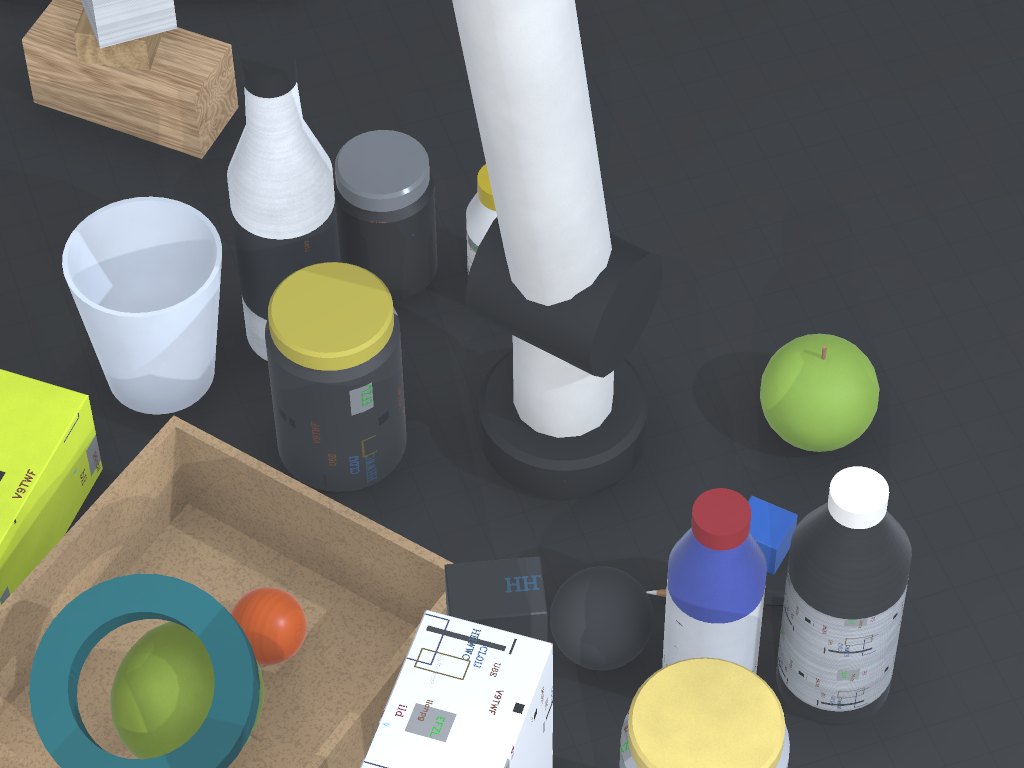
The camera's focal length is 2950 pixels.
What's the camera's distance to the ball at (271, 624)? 1.60 m.
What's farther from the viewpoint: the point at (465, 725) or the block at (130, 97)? The block at (130, 97).
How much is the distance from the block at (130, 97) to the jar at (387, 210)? 0.22 m.
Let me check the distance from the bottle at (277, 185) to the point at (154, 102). 0.23 m.
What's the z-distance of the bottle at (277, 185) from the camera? 1.65 m.
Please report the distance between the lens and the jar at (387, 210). 1.73 m.
